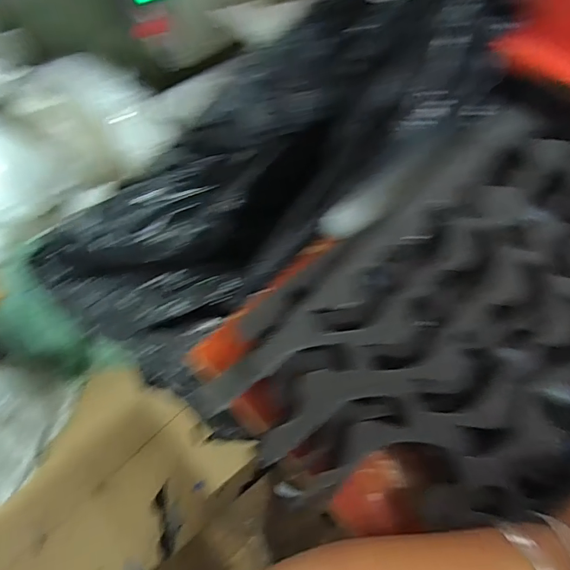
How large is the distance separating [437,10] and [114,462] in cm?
146.6

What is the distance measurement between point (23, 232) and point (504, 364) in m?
1.161

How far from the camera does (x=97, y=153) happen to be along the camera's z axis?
1.127 metres

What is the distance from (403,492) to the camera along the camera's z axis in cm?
40.2

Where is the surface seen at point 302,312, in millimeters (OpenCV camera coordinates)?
(18, 27, 439)

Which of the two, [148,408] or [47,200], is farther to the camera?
[148,408]

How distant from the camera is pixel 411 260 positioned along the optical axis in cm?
47.5

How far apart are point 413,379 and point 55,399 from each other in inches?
49.74

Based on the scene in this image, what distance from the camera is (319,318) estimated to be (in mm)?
437

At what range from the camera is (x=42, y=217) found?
113.5 centimetres

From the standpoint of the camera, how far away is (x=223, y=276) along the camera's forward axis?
27.86 inches

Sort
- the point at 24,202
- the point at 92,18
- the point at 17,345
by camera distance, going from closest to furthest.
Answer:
the point at 92,18
the point at 24,202
the point at 17,345

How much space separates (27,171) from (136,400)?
0.797 metres

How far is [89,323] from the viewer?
81.8 centimetres

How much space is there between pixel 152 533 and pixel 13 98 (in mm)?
1299

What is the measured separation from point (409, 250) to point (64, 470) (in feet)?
4.418

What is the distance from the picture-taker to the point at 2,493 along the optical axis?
1.221 m

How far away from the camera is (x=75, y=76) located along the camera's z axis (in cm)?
106.3

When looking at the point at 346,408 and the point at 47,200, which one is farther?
the point at 47,200

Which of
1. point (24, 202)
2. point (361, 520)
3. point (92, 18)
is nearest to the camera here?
point (361, 520)

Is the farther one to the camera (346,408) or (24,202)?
(24,202)

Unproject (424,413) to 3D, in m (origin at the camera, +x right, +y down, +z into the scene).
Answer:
(0.128, 0.118, 0.403)

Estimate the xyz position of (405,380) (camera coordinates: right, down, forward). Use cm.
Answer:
(11.7, 9.2, 41.9)
